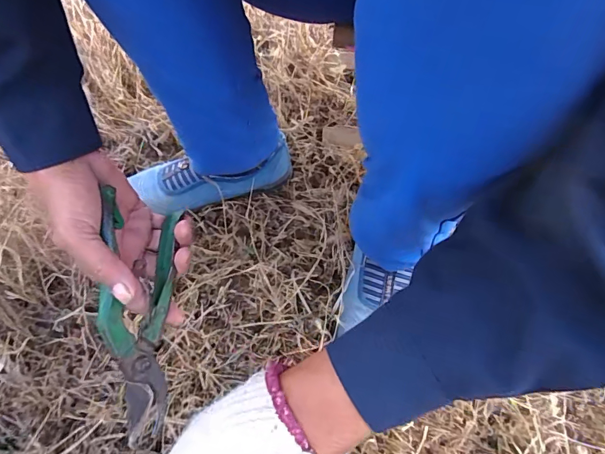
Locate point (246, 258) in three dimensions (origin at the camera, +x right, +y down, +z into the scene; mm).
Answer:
(-66, 37, 508)

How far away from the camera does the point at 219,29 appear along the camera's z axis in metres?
0.37

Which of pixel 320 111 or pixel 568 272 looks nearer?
pixel 568 272

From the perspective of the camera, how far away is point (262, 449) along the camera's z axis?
0.23 metres

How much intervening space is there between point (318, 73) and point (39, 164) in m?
0.50

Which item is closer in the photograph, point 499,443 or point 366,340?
point 366,340

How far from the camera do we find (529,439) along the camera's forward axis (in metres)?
0.39

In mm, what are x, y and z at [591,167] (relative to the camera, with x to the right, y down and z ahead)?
(119, -25, 174)

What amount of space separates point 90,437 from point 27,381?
0.07 m

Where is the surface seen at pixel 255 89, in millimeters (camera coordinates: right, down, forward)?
(-48, -143, 444)

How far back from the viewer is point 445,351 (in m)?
0.22

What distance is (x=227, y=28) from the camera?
1.225 ft

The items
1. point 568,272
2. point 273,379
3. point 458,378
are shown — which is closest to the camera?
point 568,272

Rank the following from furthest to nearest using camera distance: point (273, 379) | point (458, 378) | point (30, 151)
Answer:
point (30, 151), point (273, 379), point (458, 378)

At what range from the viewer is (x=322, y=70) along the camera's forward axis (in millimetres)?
718

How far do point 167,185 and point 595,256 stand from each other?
0.46 metres

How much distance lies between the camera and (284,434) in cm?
23.0

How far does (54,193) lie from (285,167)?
1.045 ft

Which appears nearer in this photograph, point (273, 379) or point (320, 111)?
point (273, 379)

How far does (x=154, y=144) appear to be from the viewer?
24.95 inches

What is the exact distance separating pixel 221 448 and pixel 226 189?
34.8 centimetres

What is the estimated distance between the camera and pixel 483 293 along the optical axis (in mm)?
222

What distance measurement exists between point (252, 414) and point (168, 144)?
0.49 meters
